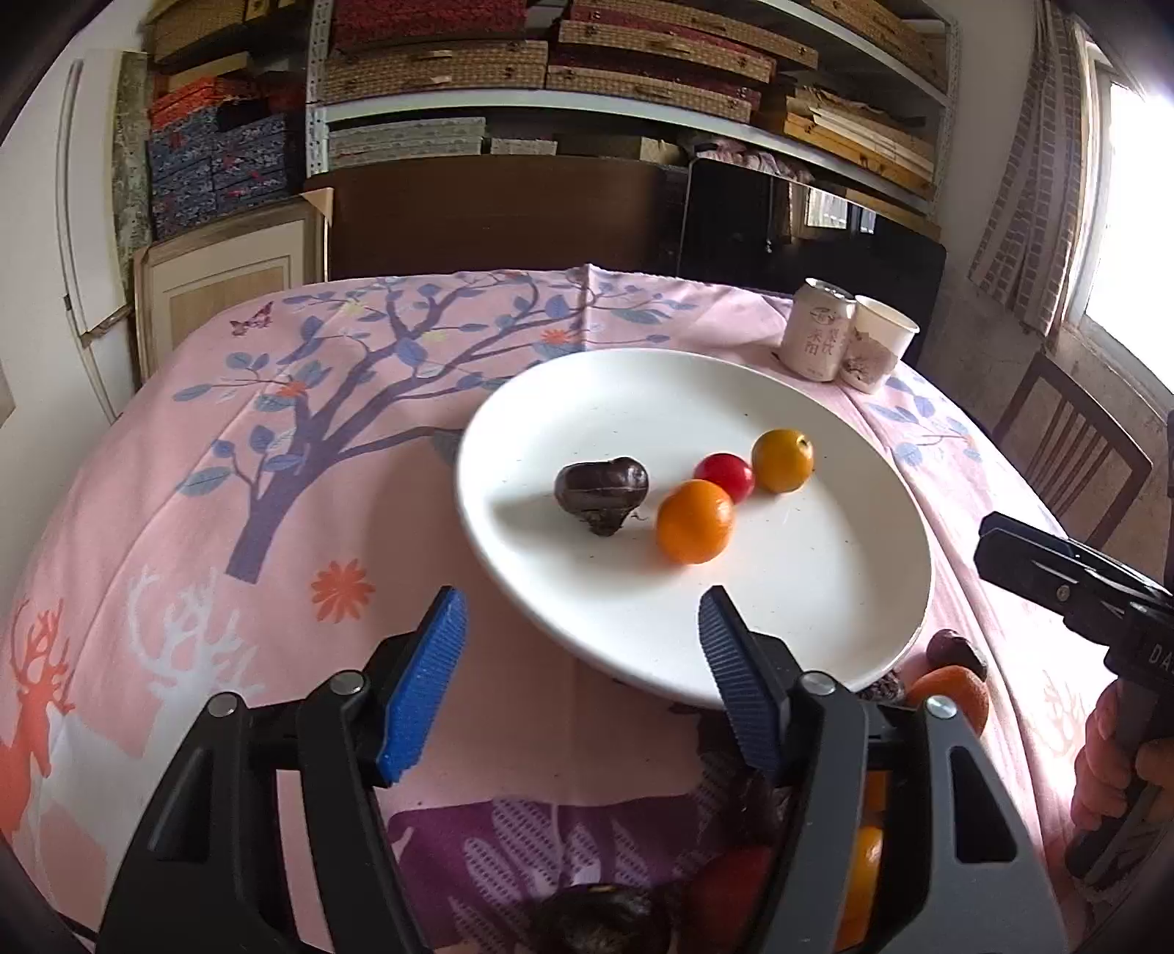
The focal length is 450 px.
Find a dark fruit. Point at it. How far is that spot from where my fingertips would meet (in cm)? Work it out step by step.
Where the fingertips would meet: pixel (580, 600), depth ≈ 13.1 cm
Dark fruit: pixel (601, 492), depth ≈ 19.0 cm
Ahead = object depth - fingertip depth = 19.0 - 13.1 = 5.9 cm
Right of the fingertips ≈ 0.9 cm
Down from the fingertips ≈ -3.1 cm
Total distance = sqrt(ahead^2 + right^2 + down^2) = sqrt(5.9^2 + 0.9^2 + (-3.1)^2) = 6.7 cm
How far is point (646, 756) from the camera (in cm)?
14.4
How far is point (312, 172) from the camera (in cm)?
76.5
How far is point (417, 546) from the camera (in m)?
0.205
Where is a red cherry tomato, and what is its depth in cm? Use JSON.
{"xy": [727, 472], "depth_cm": 21.9}
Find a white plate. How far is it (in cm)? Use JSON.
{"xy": [829, 568], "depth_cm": 21.1}
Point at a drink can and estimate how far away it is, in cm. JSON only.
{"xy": [813, 346], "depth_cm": 36.7}
